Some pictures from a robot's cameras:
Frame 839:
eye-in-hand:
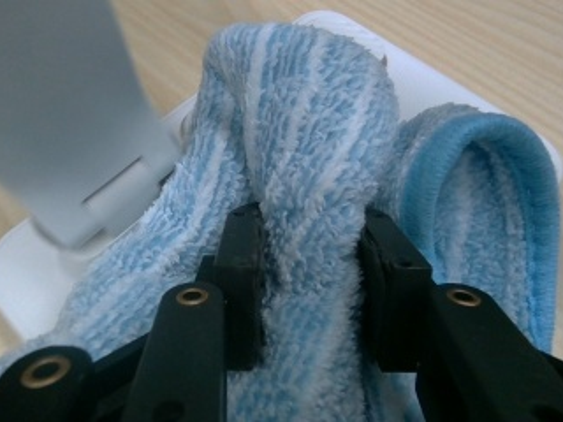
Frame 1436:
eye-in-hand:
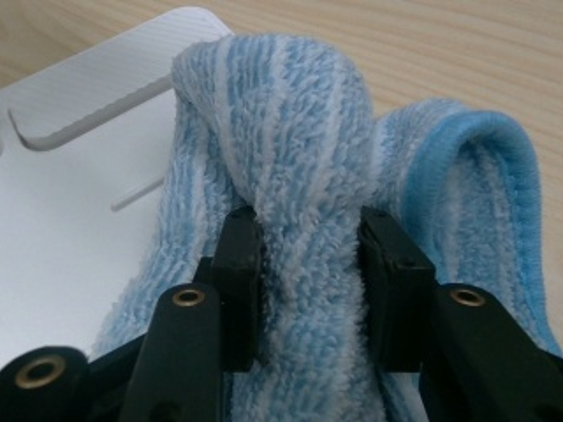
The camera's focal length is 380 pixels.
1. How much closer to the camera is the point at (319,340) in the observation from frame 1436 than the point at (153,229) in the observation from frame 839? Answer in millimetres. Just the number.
29
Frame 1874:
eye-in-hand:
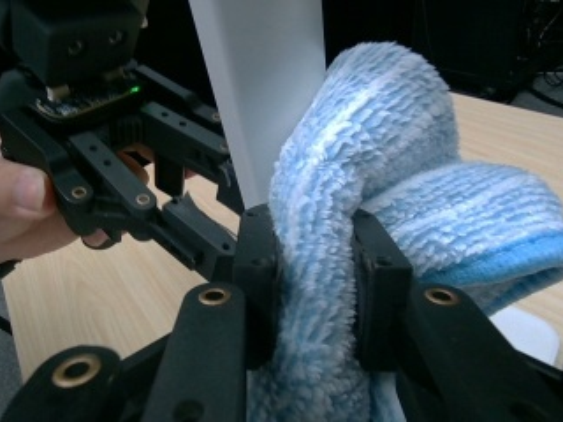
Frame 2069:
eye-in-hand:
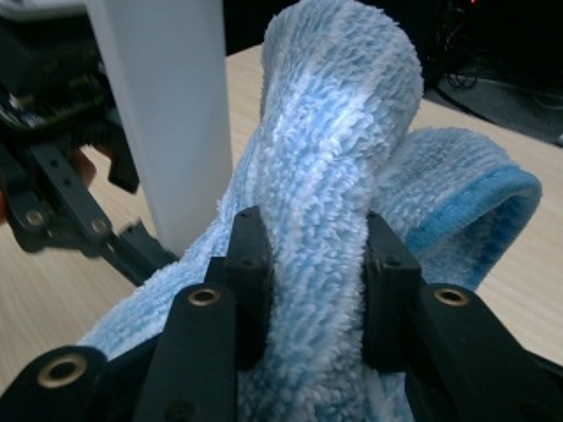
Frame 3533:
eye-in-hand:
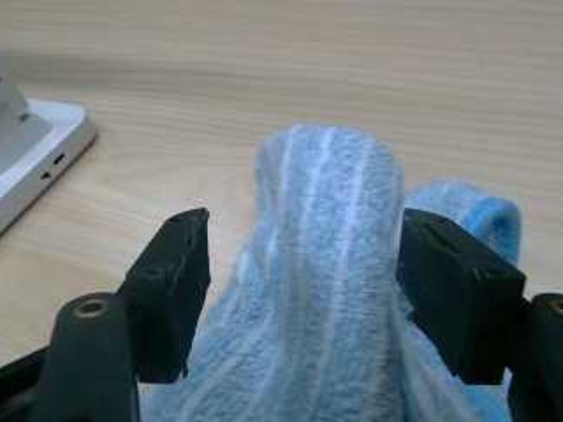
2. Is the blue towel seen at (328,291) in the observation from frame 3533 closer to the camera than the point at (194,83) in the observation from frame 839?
yes
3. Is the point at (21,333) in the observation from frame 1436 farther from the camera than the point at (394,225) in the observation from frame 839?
yes
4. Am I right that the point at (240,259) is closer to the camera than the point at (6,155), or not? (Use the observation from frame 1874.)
yes
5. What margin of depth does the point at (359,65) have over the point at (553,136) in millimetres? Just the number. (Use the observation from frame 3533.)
58
